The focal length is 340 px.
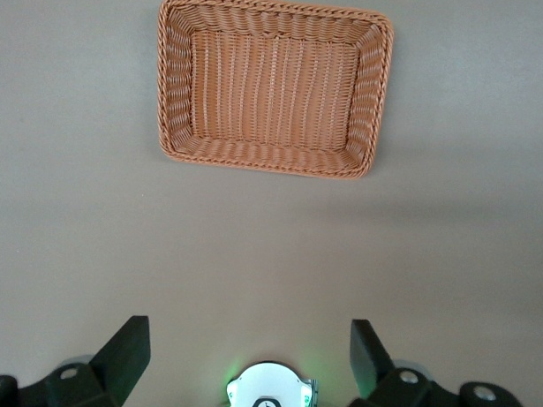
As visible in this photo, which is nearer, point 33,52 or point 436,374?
point 33,52

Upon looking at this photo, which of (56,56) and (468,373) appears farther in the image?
(468,373)

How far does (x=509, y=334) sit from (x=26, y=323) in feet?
3.331

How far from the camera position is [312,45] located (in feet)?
1.824

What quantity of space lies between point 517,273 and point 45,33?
3.115 ft

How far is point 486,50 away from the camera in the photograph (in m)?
0.546

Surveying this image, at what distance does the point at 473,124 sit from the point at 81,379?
0.650 meters

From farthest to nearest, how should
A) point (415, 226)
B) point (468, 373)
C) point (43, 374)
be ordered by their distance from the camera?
point (43, 374) → point (468, 373) → point (415, 226)

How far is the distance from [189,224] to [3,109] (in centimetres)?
38.5

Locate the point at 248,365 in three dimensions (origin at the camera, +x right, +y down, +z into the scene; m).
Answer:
(-0.050, 0.353, 0.738)

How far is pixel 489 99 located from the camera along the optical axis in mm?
566

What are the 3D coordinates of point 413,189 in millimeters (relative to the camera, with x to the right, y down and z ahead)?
(256, -25, 614)

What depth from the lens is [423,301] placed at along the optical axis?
0.675m

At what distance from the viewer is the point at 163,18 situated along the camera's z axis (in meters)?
0.501

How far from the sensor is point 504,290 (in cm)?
66.0

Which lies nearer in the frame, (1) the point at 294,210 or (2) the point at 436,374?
(1) the point at 294,210

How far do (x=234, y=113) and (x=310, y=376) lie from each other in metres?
0.573

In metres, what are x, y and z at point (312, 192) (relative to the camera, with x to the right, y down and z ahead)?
(0.074, -0.019, 0.624)

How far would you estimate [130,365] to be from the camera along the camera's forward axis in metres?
0.129

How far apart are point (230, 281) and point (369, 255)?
27.6 centimetres

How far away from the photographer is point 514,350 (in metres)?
0.697

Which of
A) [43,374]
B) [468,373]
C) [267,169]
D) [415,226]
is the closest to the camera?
[267,169]

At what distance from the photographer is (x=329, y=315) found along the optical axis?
69.4cm
